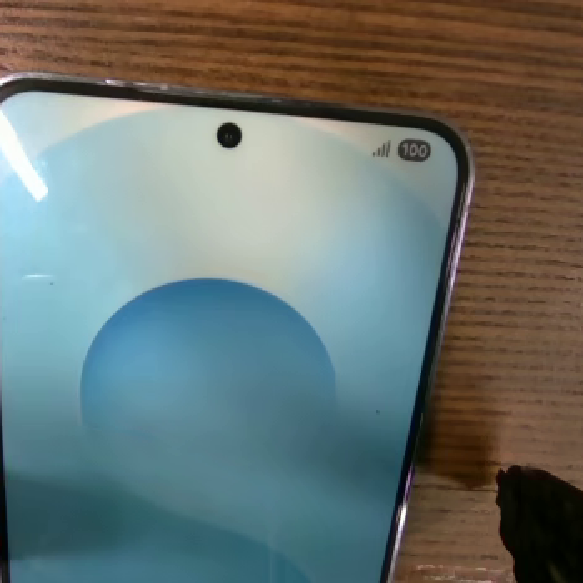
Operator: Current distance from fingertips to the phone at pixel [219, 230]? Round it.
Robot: It measures 5 centimetres.
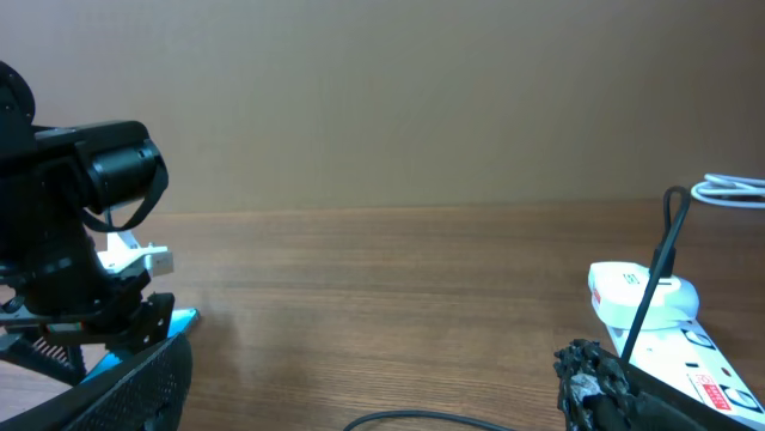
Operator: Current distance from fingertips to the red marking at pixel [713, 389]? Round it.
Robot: It measures 28 centimetres.
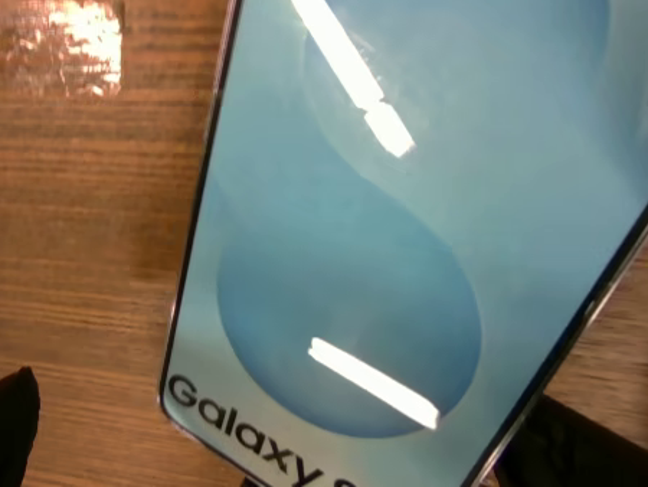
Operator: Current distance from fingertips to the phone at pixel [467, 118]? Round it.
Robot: It measures 7 centimetres.
